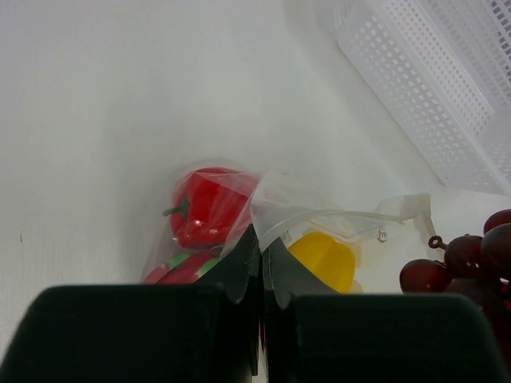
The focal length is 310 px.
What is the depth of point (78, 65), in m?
0.306
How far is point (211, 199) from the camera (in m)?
0.291
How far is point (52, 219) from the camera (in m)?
0.279
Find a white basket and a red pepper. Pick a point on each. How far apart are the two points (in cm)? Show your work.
White basket: pixel (433, 57), depth ~ 49.2 cm
Red pepper: pixel (210, 197), depth ~ 29.1 cm
Offset in the image plane ~ 39.1 cm
Depth offset = 49.2 - 29.1 = 20.1 cm
Straight-line distance = sqrt(offset in the image plane**2 + depth offset**2) = sqrt(39.1**2 + 20.1**2) = 44.0 cm
